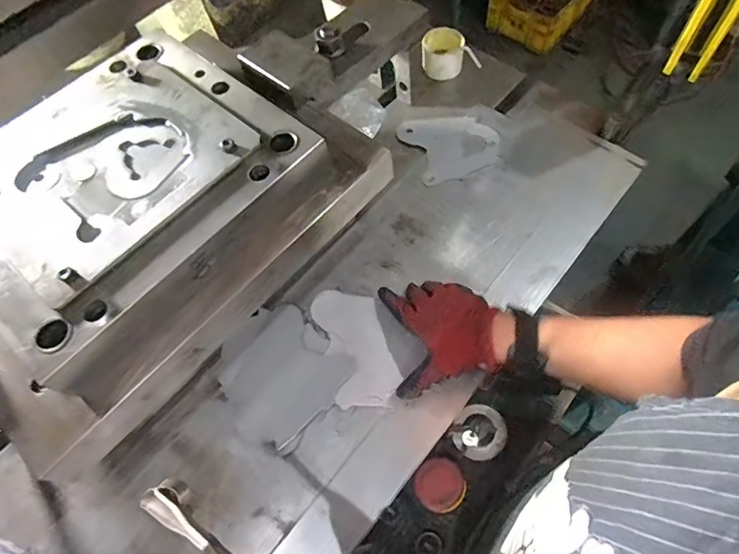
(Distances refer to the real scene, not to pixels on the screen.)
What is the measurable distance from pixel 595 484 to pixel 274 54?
55.7 centimetres

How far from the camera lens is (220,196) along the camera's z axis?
1.496ft

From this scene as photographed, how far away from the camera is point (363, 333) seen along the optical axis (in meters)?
0.56

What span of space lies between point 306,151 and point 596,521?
385 millimetres

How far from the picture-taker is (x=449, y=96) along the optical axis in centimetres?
74.9

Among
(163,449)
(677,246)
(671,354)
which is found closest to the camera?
(671,354)

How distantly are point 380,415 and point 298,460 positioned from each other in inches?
4.11

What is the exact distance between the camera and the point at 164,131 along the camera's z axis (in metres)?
0.49

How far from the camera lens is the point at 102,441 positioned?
0.43 meters

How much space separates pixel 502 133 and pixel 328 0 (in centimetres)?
34.5

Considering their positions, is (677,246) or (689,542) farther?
(677,246)

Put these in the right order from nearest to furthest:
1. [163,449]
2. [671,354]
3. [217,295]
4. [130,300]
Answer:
[671,354], [130,300], [217,295], [163,449]

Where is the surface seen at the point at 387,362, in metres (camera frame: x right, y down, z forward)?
(0.023, 0.100, 0.541)

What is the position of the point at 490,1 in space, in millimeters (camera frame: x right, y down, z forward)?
(586, -1330, 2190)

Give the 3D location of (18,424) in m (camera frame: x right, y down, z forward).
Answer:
(-0.305, 0.129, 0.431)

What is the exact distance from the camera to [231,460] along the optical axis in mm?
531

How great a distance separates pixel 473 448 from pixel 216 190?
16.66 inches

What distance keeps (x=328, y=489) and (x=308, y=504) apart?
26 millimetres

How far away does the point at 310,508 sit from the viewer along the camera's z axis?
0.51m

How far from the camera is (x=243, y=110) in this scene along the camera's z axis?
0.50 m

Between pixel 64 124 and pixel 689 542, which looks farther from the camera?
pixel 64 124

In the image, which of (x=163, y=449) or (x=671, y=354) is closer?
(x=671, y=354)

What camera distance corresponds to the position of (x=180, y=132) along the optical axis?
1.608ft
